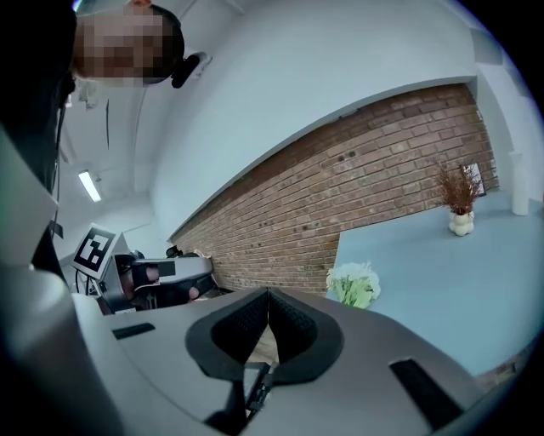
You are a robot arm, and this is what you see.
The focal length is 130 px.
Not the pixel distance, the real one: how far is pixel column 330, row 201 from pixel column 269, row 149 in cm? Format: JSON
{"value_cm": 52.0}
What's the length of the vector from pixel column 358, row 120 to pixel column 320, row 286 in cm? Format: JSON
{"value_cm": 125.9}
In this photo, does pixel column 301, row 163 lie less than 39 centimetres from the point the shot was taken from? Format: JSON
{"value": false}
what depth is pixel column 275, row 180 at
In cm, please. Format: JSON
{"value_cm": 95.9}
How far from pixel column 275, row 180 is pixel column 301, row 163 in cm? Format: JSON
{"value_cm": 23.5}
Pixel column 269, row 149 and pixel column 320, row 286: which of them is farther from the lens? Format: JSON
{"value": "pixel column 320, row 286"}
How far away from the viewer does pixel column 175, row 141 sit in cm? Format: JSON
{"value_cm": 136.2}
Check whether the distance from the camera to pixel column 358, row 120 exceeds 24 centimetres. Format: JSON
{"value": true}
